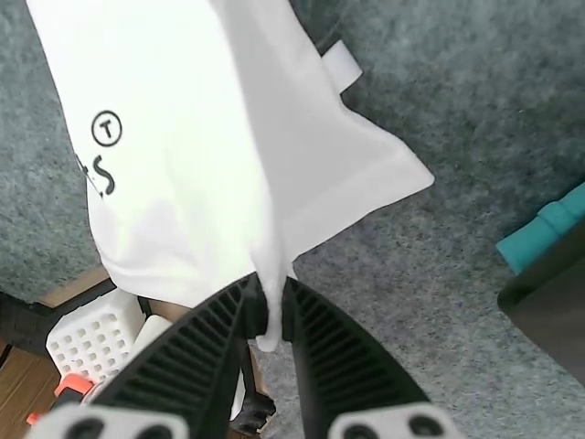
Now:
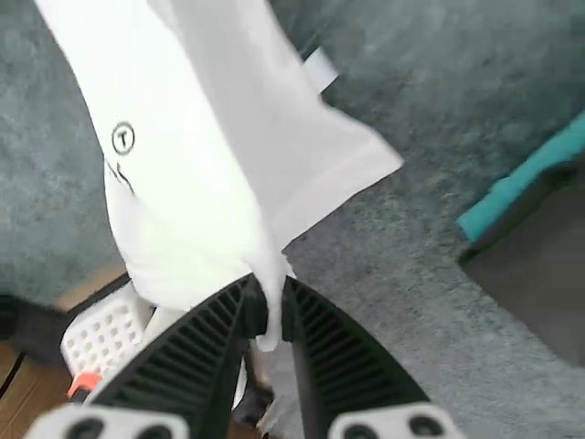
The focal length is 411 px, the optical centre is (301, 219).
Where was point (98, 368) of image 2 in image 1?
[85, 371]
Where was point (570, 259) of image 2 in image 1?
out of view
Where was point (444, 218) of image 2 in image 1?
[479, 238]
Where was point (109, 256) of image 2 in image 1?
[93, 259]
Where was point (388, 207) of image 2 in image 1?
[414, 223]
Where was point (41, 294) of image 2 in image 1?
[25, 291]
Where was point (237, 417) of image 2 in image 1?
[235, 425]
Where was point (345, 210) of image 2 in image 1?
[365, 225]
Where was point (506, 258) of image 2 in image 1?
[558, 303]
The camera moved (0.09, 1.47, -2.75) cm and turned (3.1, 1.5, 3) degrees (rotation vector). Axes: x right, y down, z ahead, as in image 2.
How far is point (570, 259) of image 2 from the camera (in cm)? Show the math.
Same point in image 1: out of view, so can't triangulate
Estimated depth ≈ 16.5 cm
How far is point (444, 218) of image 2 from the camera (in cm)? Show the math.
Same point in image 1: (479, 238)
Lens distortion: small
With the camera's turn undone = (479, 238) rotated by (-3.1, -1.5, -3) degrees = (468, 251)
Disparity in y = 251 - 218 = 33 px
Pixels from centre = 251 - 219 = 32 px
Depth = (focal length × move down - pixels from centre × move ahead) / disparity = (411 × 1.47 - 32 × (-2.75)) / 33 = (604.17 - (-88)) / 33 = 692.17 / 33 = 21.0 cm
